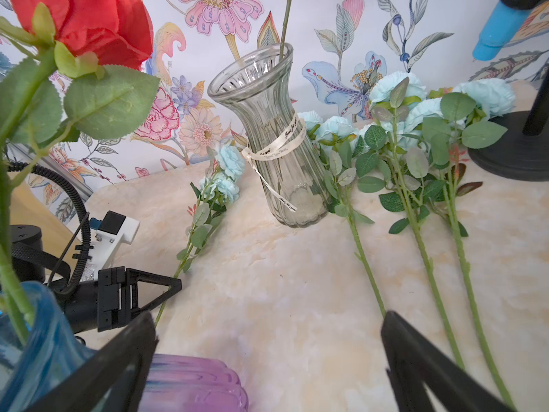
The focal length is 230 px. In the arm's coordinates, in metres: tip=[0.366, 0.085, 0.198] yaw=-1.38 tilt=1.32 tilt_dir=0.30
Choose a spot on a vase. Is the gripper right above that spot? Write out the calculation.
Vase: pixel (191, 385)
Going straight down, the gripper lands at: (344, 406)
Gap right in the image ≈ -0.105 m
Gap up in the image ≈ 0.005 m
Image right, in the arm's axes = (cos(yaw), sin(yaw)) = (cos(-1.38), sin(-1.38)) = (0.190, -0.982)
Image up, in the arm's axes = (-sin(yaw), cos(yaw)) = (0.982, 0.190)
Move = gap right · image right + gap up · image up = -0.105 · (0.190, -0.982) + 0.005 · (0.982, 0.190) = (-0.015, 0.104) m
Goal = tip + move = (0.366, 0.085) + (-0.015, 0.104) = (0.351, 0.189) m
Length of the move = √((-0.015)² + 0.104²) = 0.105 m
Lined up (within 0.02 m)? 0.105 ≥ 0.02, so no
